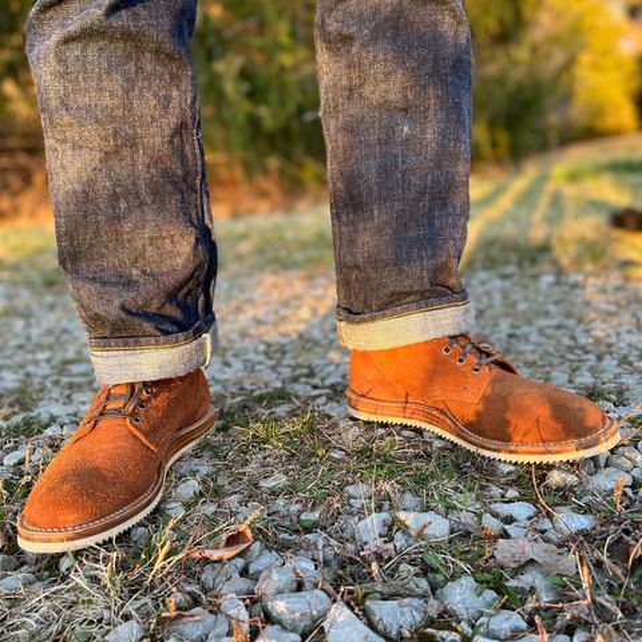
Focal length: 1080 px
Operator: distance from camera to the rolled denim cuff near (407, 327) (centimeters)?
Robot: 112.8
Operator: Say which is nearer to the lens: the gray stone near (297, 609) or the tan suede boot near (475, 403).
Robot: gray stone
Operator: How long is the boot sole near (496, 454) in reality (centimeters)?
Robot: 26.3
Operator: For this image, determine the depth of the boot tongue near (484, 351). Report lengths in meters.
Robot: 1.155
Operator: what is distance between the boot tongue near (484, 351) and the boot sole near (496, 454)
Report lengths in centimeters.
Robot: 12.3
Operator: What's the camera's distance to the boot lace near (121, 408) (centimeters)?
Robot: 108.7
